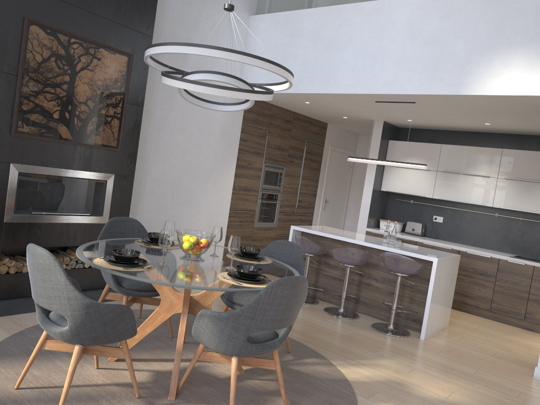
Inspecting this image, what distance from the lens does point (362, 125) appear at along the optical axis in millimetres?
7982

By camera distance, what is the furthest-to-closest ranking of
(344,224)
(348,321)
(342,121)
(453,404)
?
(344,224)
(342,121)
(348,321)
(453,404)

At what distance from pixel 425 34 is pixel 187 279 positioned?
12.4 feet

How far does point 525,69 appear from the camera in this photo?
14.1ft

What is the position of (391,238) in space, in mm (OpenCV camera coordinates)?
(1377, 403, 5297)

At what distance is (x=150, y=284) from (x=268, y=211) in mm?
9774

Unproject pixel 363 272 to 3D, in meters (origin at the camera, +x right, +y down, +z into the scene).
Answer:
(1.09, 0.81, 5.42)

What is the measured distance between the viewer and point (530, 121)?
5.44m

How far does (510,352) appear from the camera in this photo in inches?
188

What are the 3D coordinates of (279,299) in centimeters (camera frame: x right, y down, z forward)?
(5, 53, 255)

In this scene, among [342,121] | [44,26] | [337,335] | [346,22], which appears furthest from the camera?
[342,121]

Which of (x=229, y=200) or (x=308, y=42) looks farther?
(x=229, y=200)

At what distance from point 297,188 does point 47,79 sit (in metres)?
4.61

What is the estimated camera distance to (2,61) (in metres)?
3.81

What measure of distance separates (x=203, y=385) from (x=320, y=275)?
294cm

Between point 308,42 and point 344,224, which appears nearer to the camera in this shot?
point 308,42

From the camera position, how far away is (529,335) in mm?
5563

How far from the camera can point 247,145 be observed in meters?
6.77

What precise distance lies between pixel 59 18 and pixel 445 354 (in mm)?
4668

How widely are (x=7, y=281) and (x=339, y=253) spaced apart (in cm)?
324

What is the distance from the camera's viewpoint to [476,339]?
5083 mm

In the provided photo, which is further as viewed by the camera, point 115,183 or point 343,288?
point 343,288

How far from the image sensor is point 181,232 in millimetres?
3292
